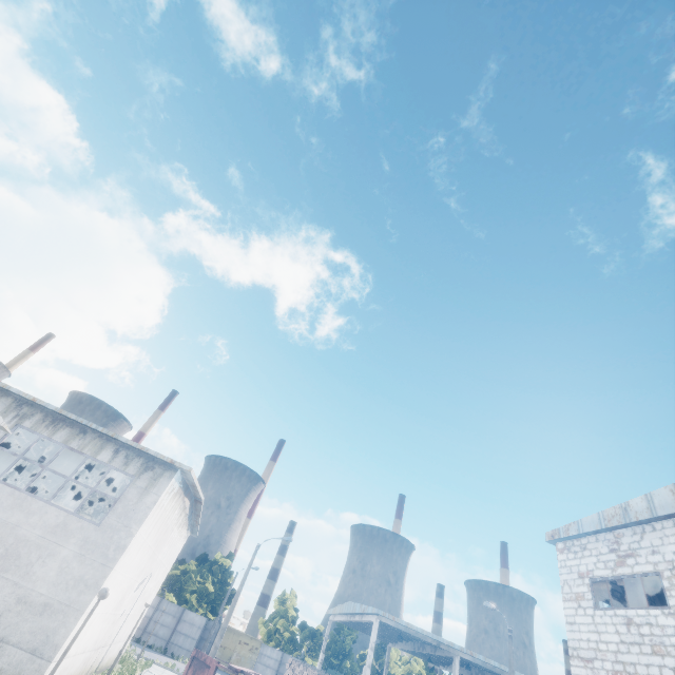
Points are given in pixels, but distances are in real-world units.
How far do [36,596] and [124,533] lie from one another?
114 inches

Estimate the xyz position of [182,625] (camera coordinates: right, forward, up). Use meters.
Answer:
(-16.51, 36.06, -30.82)

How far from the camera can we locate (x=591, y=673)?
1211 cm

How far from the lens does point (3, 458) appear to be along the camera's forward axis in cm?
2680

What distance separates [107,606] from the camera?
46.3 ft

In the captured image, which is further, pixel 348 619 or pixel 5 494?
pixel 348 619

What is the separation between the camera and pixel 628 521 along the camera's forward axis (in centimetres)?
1287

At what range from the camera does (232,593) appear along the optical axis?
144ft

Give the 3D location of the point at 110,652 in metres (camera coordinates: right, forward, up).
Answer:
(-12.45, 18.48, -17.24)

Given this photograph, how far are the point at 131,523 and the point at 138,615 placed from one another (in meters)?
13.8

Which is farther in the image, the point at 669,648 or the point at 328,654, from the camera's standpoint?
the point at 328,654

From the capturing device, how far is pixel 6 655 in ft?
35.2

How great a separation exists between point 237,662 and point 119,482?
3453cm

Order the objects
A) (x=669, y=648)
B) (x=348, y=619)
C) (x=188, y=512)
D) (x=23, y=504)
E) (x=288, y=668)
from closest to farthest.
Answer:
(x=669, y=648)
(x=23, y=504)
(x=188, y=512)
(x=288, y=668)
(x=348, y=619)

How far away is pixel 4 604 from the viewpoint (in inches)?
448

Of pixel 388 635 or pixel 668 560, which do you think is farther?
pixel 388 635

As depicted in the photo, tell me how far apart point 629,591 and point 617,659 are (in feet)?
16.2

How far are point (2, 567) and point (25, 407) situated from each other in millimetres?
6318

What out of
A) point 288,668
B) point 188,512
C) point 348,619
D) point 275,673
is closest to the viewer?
point 188,512

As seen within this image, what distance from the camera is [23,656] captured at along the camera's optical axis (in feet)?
35.5

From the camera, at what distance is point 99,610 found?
13.3 m

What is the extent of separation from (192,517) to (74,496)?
10.3 metres

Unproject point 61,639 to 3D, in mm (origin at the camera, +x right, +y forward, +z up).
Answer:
(-9200, 11258, -10079)
